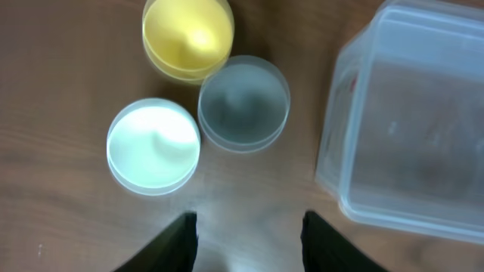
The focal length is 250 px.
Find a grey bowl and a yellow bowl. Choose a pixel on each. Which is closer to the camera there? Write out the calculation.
Grey bowl: at (243, 103), depth: about 28.8 cm
Yellow bowl: at (187, 38), depth: about 25.2 cm
Depths: 25.2 < 28.8
Answer: yellow bowl
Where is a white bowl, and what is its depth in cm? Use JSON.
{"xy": [153, 146], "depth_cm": 27.1}
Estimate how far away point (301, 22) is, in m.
0.29
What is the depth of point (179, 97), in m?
0.29
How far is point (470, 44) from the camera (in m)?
0.24
